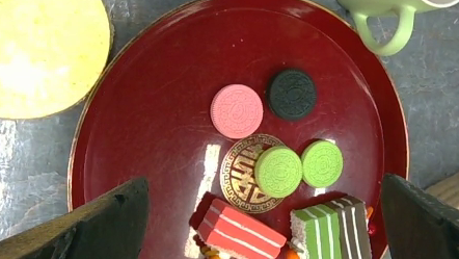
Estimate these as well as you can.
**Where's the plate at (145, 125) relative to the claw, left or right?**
Left

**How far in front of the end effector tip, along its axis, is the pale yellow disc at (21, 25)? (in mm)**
122 mm

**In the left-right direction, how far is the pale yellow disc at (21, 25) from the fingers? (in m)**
Left by 0.14 m

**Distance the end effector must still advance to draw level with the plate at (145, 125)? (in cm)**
12 cm

